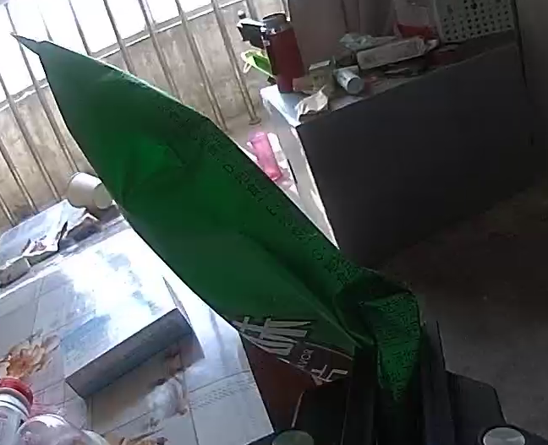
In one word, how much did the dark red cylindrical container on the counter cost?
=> Unknown
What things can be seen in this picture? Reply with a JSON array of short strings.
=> ["green plastic packet", "black gripper", "flat pale box", "tiled surface", "white cup on its side", "dark red cylindrical container", "pink object", "dark-sided counter with clutter", "metal bars", "containers at the lower left"]
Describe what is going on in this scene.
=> A black gripper is holding up a shiny packet above a light tiled surface. Behind it are a cluttered counter with a dark side and a row of metal bars with bright light coming through. Other household items are scattered around.
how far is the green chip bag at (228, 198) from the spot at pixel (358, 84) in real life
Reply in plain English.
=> As the crow flies, the spot at pixel (358, 84) to the green chip bag at (228, 198) is 102.5 centimeters.
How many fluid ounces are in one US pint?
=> 16 fluid ounces
